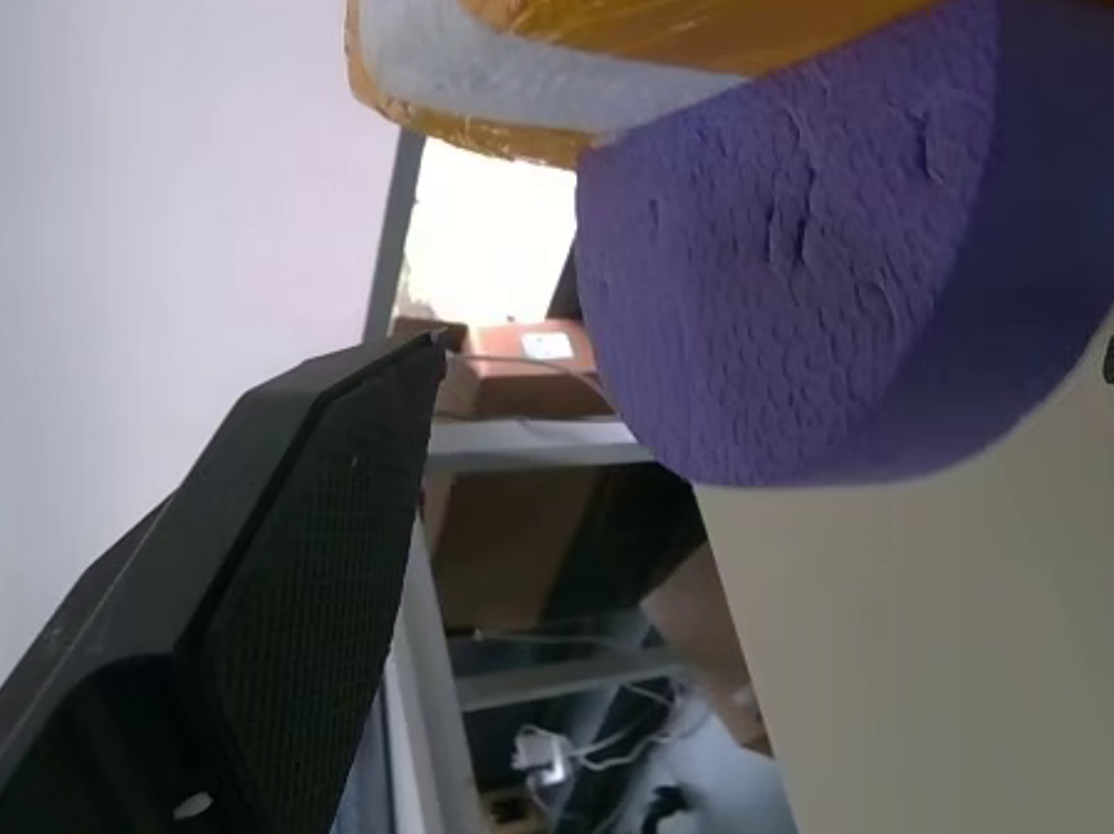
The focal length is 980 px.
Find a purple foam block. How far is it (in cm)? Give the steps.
Position in the image: (875, 275)
Opposite edges: (823, 53), (987, 444)
Apparent size = √((987 - 823)² + (444 - 53)²) = 424 px
True size ≈ 4.4 cm
Distance = focal length · true size / apparent size = 980 · 4.4 / 424 = 10.2 cm
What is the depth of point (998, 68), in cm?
8.0
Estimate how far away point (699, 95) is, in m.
0.125
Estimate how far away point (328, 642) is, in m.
0.072
